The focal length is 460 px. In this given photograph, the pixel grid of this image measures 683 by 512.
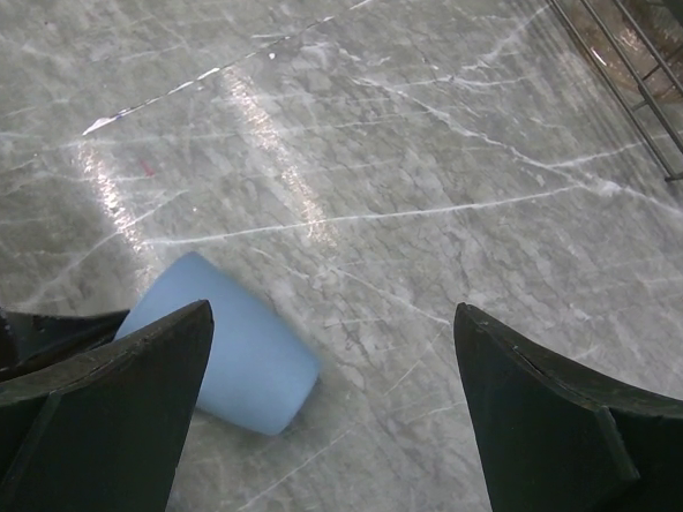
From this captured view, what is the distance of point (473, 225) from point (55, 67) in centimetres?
33.9

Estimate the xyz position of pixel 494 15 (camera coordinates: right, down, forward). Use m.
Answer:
(0.127, -0.200, 0.374)

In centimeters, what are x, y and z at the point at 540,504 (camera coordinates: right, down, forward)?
(3.7, 4.6, 8.2)

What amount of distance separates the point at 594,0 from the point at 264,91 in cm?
27.8

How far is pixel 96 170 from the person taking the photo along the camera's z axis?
33.2cm

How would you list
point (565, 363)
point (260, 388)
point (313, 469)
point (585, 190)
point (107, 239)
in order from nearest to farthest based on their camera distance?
point (565, 363), point (260, 388), point (313, 469), point (107, 239), point (585, 190)

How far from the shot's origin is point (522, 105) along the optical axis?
1.180 ft

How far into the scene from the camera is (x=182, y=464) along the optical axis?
297mm

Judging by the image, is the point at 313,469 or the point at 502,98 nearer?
the point at 313,469

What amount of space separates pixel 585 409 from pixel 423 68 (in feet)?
1.12

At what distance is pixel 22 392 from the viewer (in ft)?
0.25

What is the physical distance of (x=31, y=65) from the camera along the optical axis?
1.134 ft

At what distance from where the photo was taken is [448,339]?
0.32 meters

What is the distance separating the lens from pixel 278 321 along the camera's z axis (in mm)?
275

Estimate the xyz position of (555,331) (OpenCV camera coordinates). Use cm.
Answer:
(15.5, 5.5, 32.6)

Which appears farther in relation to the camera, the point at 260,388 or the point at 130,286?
the point at 130,286

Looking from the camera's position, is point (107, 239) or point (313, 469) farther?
point (107, 239)

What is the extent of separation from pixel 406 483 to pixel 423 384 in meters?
0.07

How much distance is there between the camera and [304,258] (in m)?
0.33

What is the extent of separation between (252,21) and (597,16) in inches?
10.87

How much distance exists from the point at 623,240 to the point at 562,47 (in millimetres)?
167

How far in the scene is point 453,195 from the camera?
0.34m

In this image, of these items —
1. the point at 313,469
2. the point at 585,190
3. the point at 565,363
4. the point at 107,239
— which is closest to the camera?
the point at 565,363
